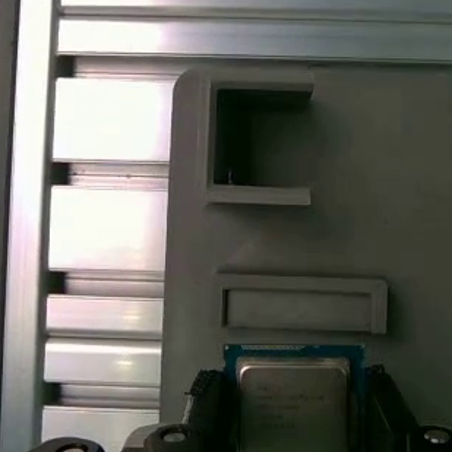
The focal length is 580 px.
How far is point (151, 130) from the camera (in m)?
0.214
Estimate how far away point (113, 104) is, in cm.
21.5
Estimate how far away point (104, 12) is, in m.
0.219
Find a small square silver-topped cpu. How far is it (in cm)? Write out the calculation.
Location: (294, 398)
Opposite edges: (239, 420), (347, 420)
Size in pixels = 347 − 239 = 108 px
Physical size ≈ 2.7 cm
Distance = focal length × physical size / size in pixels = 580 × 2.7 / 108 = 14.5 cm
